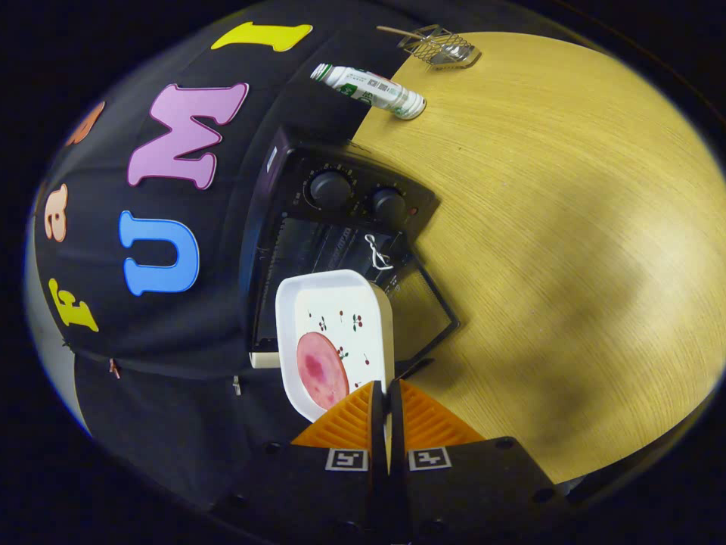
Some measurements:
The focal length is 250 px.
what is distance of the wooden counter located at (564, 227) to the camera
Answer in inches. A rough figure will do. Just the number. 6
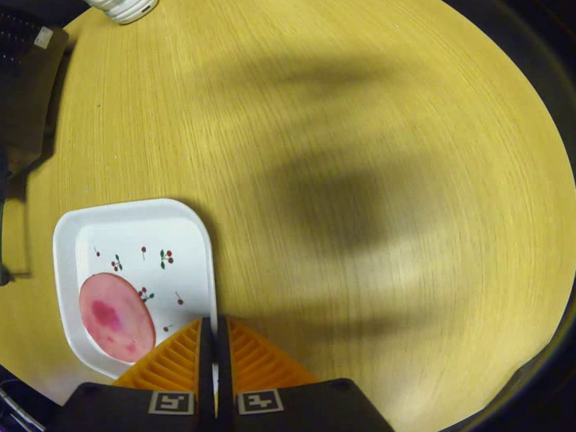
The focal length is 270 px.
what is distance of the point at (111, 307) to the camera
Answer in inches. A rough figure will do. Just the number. 6
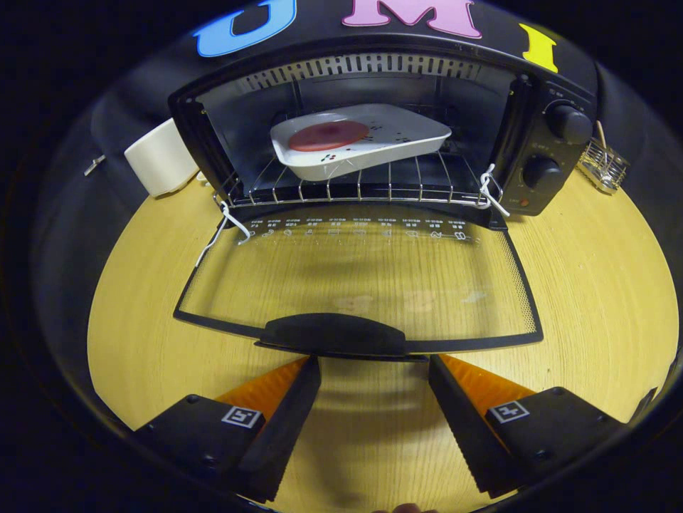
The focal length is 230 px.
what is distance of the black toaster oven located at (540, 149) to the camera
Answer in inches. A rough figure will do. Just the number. 4
